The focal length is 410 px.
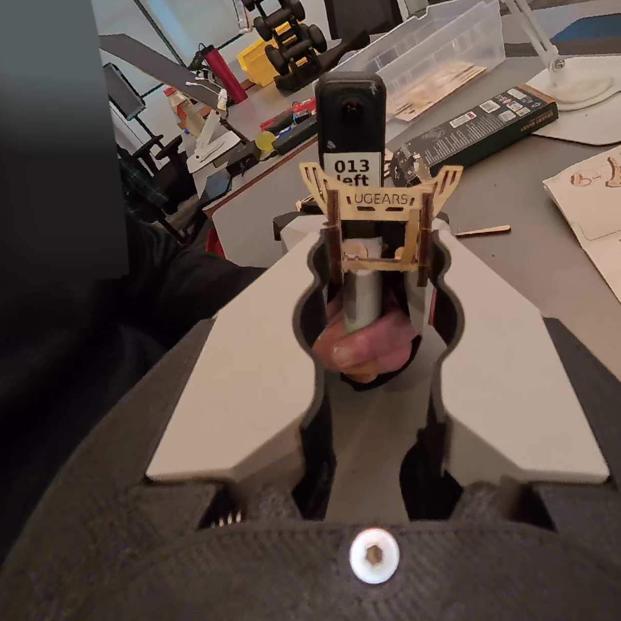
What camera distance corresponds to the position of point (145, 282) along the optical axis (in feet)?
1.37

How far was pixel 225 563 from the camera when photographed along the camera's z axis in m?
0.05

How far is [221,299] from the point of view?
0.39 m

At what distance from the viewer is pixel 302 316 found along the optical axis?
9.8 centimetres

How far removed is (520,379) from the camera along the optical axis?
0.241ft

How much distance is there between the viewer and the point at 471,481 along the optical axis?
70mm

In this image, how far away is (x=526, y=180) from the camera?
37.4 cm

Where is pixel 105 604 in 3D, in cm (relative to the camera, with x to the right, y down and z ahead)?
(-2.1, 3.2, 5.3)

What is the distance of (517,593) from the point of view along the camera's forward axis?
0.151 feet

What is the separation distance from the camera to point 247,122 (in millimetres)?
1283

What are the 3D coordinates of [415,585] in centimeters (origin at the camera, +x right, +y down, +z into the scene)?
(1.3, 3.1, 4.9)
